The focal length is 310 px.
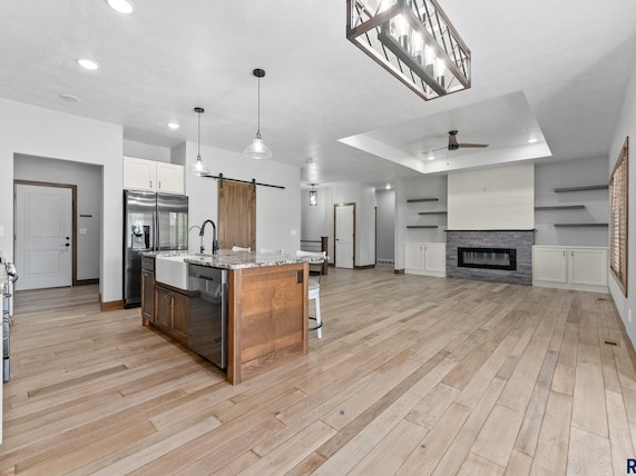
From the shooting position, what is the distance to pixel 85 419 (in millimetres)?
1892

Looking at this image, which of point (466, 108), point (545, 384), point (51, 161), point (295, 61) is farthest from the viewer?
point (51, 161)

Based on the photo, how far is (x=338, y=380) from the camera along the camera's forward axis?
2376 mm

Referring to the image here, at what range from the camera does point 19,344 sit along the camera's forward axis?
3100mm

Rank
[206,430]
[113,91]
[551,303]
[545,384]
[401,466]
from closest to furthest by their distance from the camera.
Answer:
[401,466]
[206,430]
[545,384]
[113,91]
[551,303]

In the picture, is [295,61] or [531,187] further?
[531,187]

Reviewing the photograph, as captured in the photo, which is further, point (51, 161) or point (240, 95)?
point (51, 161)

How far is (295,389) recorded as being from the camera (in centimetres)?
224

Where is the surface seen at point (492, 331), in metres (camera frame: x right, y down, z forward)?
(1.98, 1.06, 3.54)

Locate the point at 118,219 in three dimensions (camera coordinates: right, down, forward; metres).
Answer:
(-2.94, -0.27, 4.66)

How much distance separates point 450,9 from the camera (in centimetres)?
222

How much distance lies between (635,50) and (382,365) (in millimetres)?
3443

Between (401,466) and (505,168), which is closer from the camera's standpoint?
(401,466)

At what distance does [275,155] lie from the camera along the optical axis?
6.34 meters

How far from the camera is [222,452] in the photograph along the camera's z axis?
63.7 inches

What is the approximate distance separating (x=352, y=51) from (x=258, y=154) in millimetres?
1262

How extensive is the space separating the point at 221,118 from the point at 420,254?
614 cm

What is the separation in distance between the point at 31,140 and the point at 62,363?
2.97m

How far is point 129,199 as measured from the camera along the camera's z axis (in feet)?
15.3

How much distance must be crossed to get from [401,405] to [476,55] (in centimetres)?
296

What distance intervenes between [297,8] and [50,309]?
503cm

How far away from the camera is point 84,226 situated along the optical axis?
21.5 ft

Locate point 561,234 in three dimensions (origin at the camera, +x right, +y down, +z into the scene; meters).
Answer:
(5.18, -0.08, 6.66)
